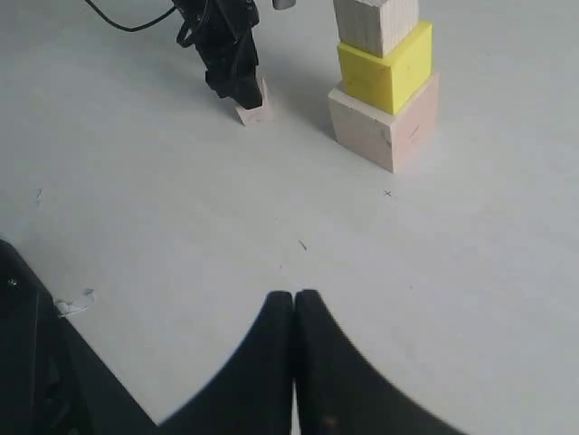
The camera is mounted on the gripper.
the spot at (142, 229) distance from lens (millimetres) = 536
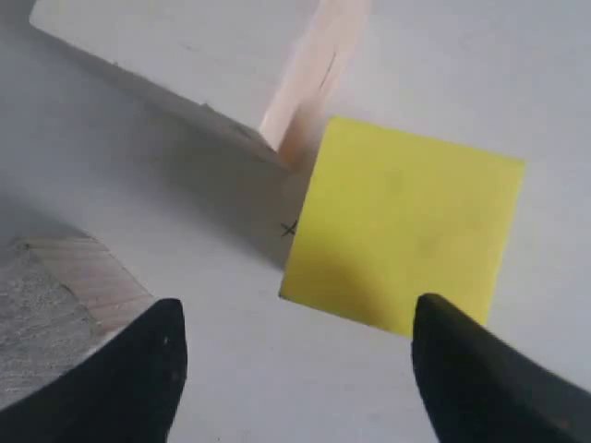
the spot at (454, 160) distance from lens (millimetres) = 138
